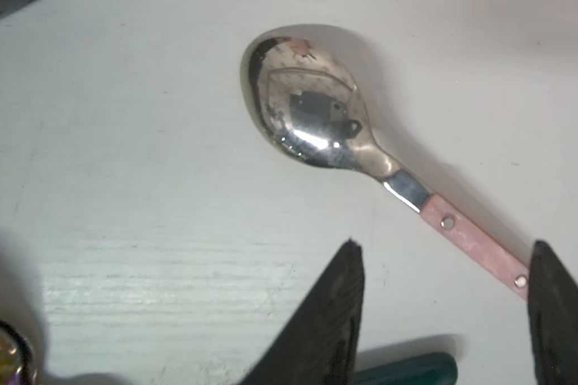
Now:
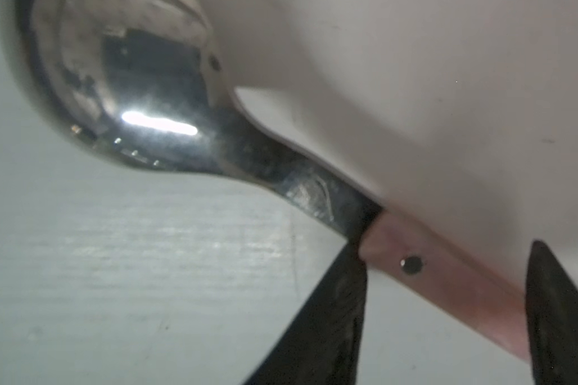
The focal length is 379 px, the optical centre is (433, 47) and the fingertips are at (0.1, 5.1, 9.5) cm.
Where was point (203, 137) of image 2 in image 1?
[340, 149]
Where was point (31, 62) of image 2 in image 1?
[255, 101]
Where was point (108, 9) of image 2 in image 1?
[292, 82]
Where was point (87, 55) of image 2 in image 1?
[281, 101]
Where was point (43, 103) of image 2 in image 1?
[259, 122]
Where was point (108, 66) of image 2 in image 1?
[291, 107]
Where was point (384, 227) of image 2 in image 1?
[433, 203]
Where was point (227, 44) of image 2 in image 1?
[362, 100]
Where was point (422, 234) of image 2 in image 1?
[452, 208]
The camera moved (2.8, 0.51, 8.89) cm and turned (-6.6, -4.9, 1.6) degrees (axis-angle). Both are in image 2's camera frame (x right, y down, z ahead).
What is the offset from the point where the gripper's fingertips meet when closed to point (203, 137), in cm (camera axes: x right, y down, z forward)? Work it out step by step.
Same point in image 1: (340, 149)
Lens distortion: small
Without the rotation = (340, 149) rotated by (6.6, 4.9, -1.6) degrees = (378, 104)
Shift in x = 378 − 203 = 175 px
Pixels from centre = 378 − 433 = -55 px
Depth = (focal length × move right − pixels from centre × move ahead) / shift = (379 × 2.8 − (-55) × 8.89) / 175 = (1061.2 − (-488.95)) / 175 = 1550.15 / 175 = 8.9 cm
Right of the camera = (x − centre x) × depth / focal length = (203 − 433) × 8.9 / 379 = -5.4 cm
Down from the camera = (y − centre y) × depth / focal length = (137 − 47) × 8.9 / 379 = 2.1 cm
From the fingertips = (right, down, depth) − fingertips = (-5.4, 2.1, 8.9) − (0.1, 5.1, 9.5) = (-5.5, -3.0, -0.6) cm
Between the fingers? no
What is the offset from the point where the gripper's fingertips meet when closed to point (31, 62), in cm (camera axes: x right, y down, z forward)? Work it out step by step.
Same point in image 1: (255, 101)
Lens distortion: small
Without the rotation = (255, 101) rotated by (6.6, 4.9, -1.6) degrees = (296, 60)
Shift in x = 296 − 31 = 265 px
Pixels from centre = 296 − 433 = -137 px
Depth = (focal length × move right − pixels from centre × move ahead) / shift = (379 × 2.8 − (-137) × 8.89) / 265 = (1061.2 − (-1217.93)) / 265 = 2279.13 / 265 = 8.6 cm
Right of the camera = (x − centre x) × depth / focal length = (31 − 433) × 8.6 / 379 = -9.1 cm
Down from the camera = (y − centre y) × depth / focal length = (62 − 47) × 8.6 / 379 = 0.3 cm
From the fingertips = (right, down, depth) − fingertips = (-9.1, 0.3, 8.6) − (0.1, 5.1, 9.5) = (-9.2, -4.8, -0.9) cm
Between the fingers? no
